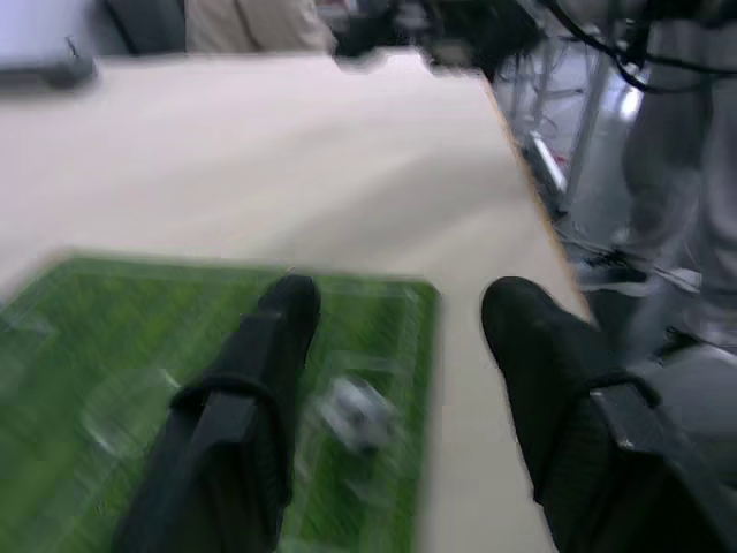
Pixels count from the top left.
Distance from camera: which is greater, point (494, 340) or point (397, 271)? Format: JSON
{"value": "point (397, 271)"}
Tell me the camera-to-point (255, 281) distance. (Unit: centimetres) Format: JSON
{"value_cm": 26.4}
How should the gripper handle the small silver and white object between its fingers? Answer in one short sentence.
Center it between the two fingers and close them gently so it doesn't slip or roll away.
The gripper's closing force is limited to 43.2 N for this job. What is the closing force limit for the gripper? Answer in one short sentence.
The gripper's closing force limit is 43.2 N.
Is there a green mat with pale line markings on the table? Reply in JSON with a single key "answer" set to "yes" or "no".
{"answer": "yes"}
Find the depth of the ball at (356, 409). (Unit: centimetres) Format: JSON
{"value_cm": 18.2}
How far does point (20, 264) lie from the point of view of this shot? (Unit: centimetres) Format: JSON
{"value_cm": 30.3}
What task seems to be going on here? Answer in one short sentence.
The gripper seems to be picking up or placing a small object on a green mat marked like a sports field.
